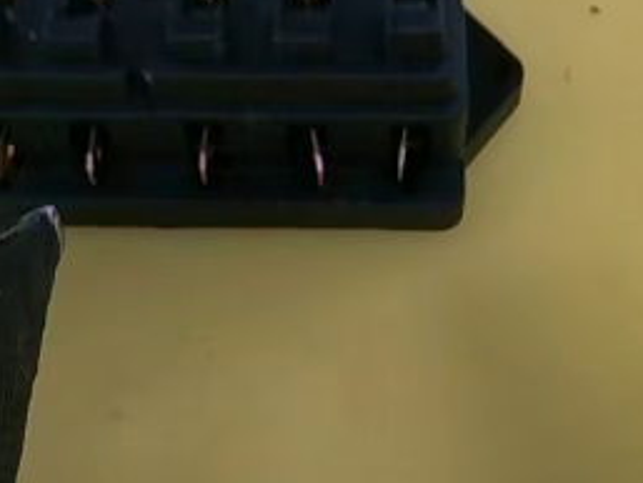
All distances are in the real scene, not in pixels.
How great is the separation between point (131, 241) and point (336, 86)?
4.4 centimetres

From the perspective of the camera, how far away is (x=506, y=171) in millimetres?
159

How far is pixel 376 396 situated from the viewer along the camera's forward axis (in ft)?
0.459

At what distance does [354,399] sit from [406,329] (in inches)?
0.52

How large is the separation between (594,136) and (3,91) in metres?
0.093

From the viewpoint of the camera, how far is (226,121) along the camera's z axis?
14.1cm

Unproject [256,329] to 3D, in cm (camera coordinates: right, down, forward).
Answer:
(-1.0, 1.3, 14.8)

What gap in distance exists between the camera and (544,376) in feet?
0.454

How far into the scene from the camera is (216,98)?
0.457 feet

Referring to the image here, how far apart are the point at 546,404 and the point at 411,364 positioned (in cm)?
1.9

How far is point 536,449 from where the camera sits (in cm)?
13.3

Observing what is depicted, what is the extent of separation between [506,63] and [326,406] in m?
0.065

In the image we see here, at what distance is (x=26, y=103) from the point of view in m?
0.142

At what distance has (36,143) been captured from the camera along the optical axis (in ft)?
0.489

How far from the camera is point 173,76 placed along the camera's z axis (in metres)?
0.138

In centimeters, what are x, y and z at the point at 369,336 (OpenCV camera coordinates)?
(0.7, 1.4, 14.6)

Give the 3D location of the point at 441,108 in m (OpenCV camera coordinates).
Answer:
(0.017, -0.019, 0.137)

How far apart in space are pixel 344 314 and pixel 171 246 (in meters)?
0.030
